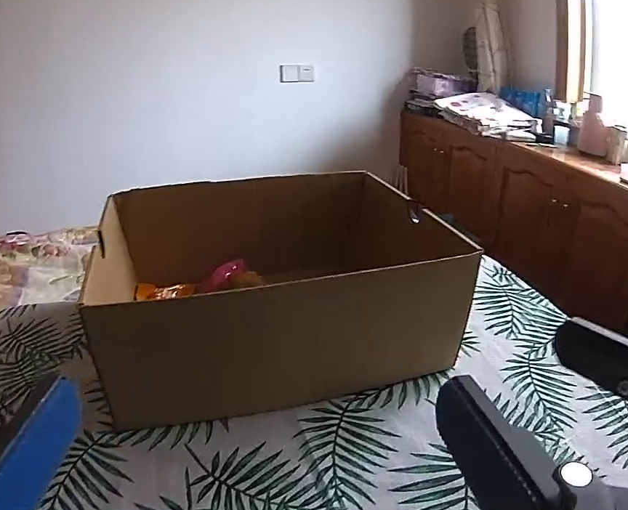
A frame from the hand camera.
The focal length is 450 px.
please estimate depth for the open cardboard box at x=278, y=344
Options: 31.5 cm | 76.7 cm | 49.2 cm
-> 31.5 cm
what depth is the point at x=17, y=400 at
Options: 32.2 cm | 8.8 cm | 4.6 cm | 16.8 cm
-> 32.2 cm
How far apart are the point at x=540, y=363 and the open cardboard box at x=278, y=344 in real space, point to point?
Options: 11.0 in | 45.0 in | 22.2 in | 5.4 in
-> 11.0 in
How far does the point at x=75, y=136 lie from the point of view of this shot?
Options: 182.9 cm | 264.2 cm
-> 182.9 cm
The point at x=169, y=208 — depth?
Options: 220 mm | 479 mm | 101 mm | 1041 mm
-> 479 mm
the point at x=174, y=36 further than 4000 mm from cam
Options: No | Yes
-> No
